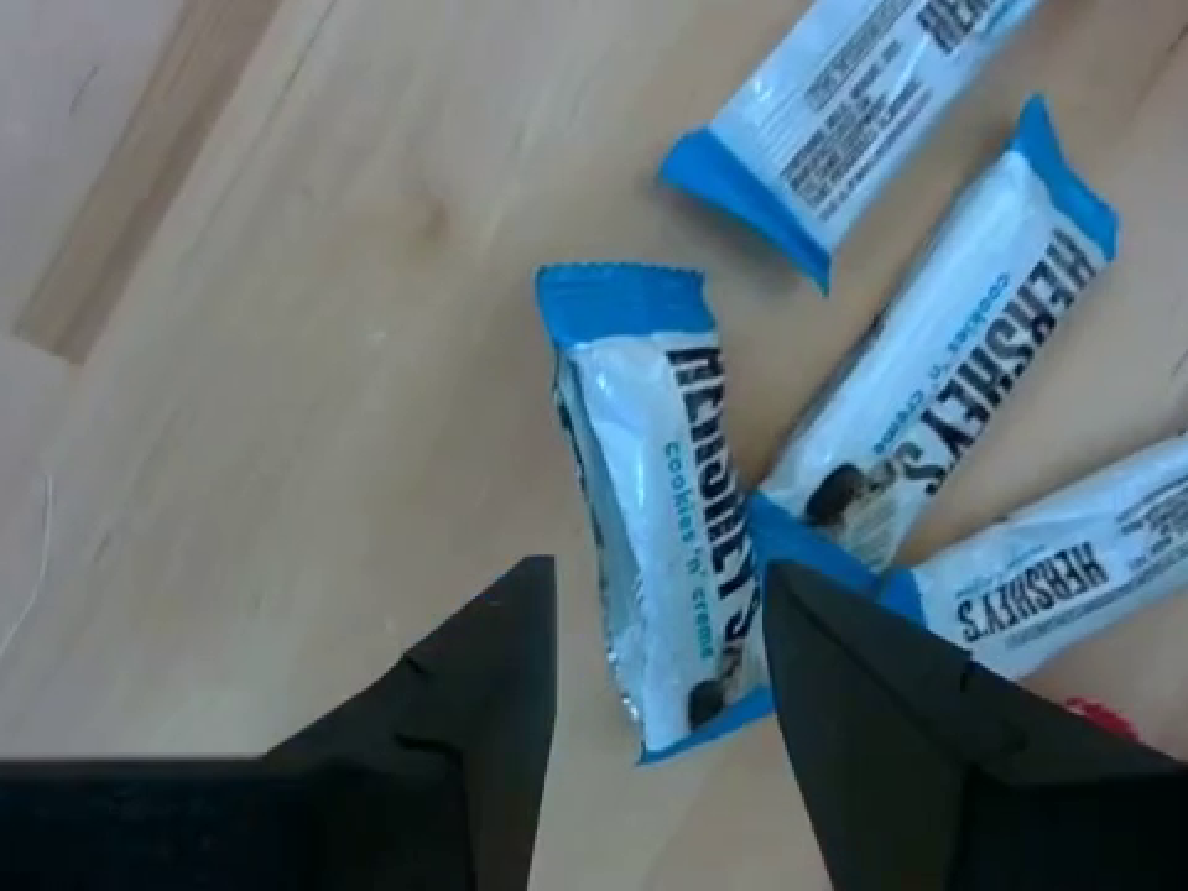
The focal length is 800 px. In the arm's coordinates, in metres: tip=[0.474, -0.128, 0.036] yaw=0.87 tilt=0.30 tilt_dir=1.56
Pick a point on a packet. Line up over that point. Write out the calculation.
Packet: at (1020, 248)
Going straight down, the gripper lands at: (633, 560)
Error right in the picture ≈ 0.070 m
Error up in the picture ≈ 0.049 m
Picture right, in the arm's axes = (cos(yaw), sin(yaw)) = (cos(0.87), sin(0.87)) = (0.645, 0.764)
Picture up, in the arm's axes = (-sin(yaw), cos(yaw)) = (-0.764, 0.645)
Move = error right × picture right + error up × picture up = 0.070 × (0.645, 0.764) + 0.049 × (-0.764, 0.645) = (0.008, 0.085) m
New position = tip + move = (0.474, -0.128) + (0.008, 0.085) = (0.482, -0.043) m
Distance to move = √(0.008² + 0.085²) = 0.085 m
Lined up before the move (within 0.02 m)? 0.085 ≥ 0.02, so no
